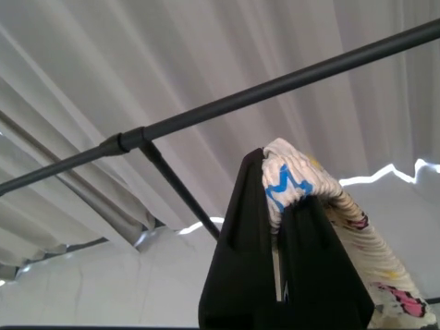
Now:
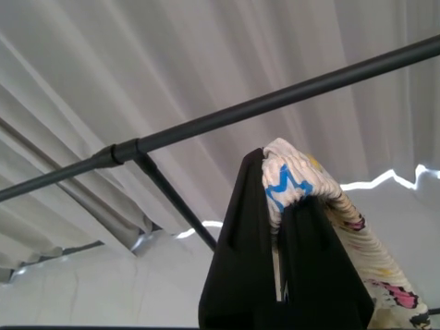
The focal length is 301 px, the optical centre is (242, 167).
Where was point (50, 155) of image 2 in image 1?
[53, 151]
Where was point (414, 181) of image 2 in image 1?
[414, 175]
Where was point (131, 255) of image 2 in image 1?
[135, 252]
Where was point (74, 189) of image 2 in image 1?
[75, 184]
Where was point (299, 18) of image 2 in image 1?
[297, 13]
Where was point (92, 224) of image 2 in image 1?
[96, 219]
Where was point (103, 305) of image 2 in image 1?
[106, 300]
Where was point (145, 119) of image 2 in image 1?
[145, 113]
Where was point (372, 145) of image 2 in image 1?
[371, 139]
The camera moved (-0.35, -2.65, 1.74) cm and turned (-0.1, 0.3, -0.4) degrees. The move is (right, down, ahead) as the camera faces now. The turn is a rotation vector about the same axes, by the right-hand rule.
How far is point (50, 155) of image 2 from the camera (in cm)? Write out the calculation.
Same point in image 1: (53, 151)
Lens distortion: small
Corrected for the turn = (53, 151) rotated by (0.1, -0.3, 0.4) degrees = (51, 149)
Parallax in y = 149 − 155 = -6 px, too small to triangulate
Depth ≈ 137.6 cm
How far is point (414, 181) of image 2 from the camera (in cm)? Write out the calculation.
Same point in image 1: (414, 175)
Lens distortion: small
Corrected for the turn = (414, 175) rotated by (0.1, -0.3, 0.4) degrees = (412, 176)
Parallax in y = 176 − 181 = -5 px, too small to triangulate
Depth ≈ 145.4 cm
